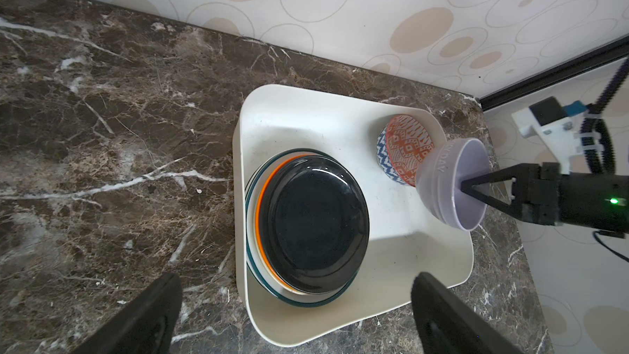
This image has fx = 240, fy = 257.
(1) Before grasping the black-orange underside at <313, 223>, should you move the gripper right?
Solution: Yes.
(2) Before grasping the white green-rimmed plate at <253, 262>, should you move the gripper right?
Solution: No.
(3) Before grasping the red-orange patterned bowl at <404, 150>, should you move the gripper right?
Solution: Yes.
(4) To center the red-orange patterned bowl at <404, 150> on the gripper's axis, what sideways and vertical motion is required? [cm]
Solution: Right: 18.4 centimeters; down: 8.3 centimeters.
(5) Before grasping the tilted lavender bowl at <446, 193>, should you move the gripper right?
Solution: Yes.
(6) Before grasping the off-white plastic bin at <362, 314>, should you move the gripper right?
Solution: Yes.
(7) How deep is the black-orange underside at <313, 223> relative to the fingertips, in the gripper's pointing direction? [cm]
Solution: Roughly 16.5 centimeters.
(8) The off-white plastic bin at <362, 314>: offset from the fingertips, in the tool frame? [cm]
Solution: Right: 7.7 centimeters; down: 18.1 centimeters; forward: 9.7 centimeters.
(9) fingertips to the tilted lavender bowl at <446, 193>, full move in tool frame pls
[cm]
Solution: Right: 19.0 centimeters; down: 8.6 centimeters; forward: 17.7 centimeters.
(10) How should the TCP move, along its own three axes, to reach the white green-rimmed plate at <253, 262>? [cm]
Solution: Left: 4.3 centimeters; down: 12.5 centimeters; forward: 11.7 centimeters.
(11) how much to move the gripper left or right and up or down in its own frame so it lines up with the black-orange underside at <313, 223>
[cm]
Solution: Right: 2.5 centimeters; down: 11.8 centimeters.
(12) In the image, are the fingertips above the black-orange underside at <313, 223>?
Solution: No.
